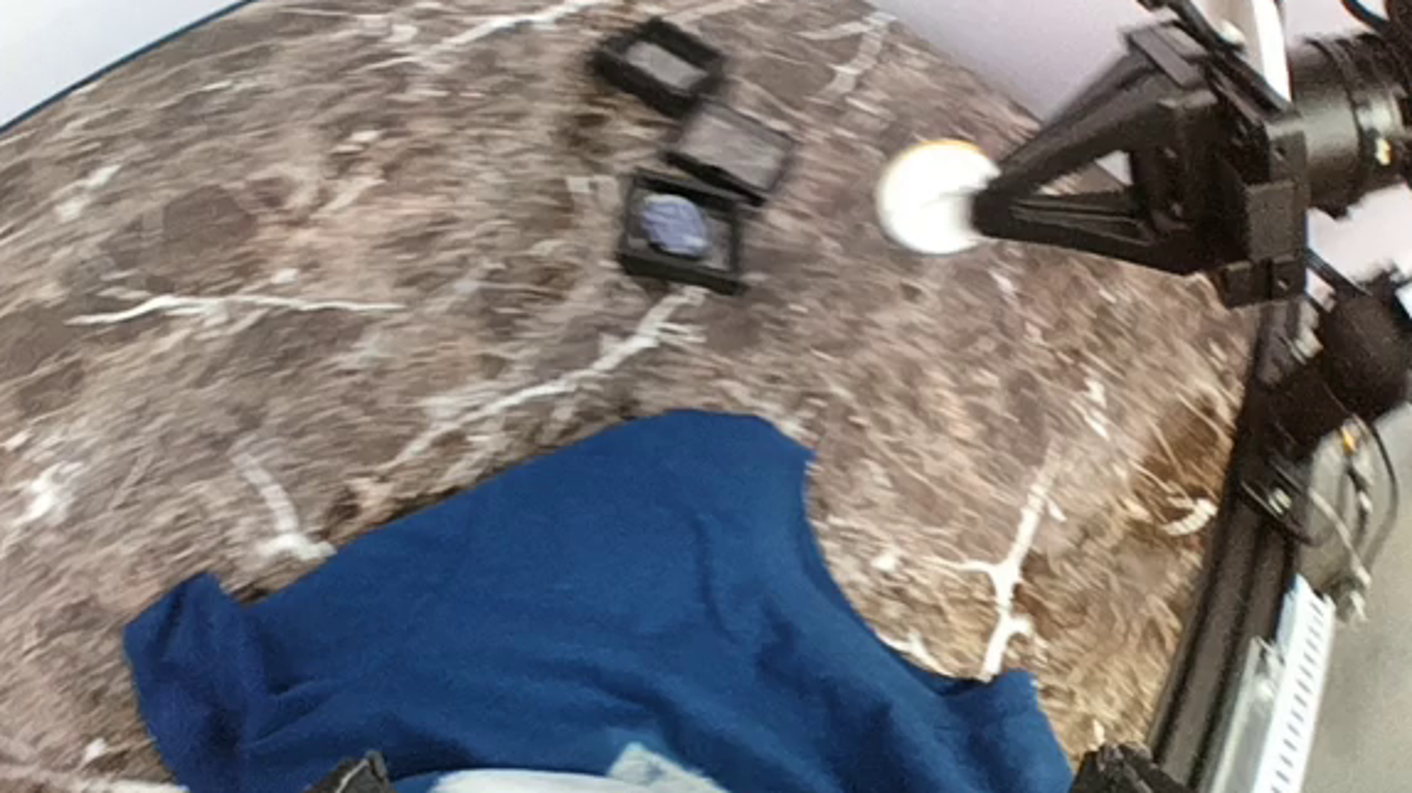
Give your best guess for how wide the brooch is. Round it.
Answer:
4cm
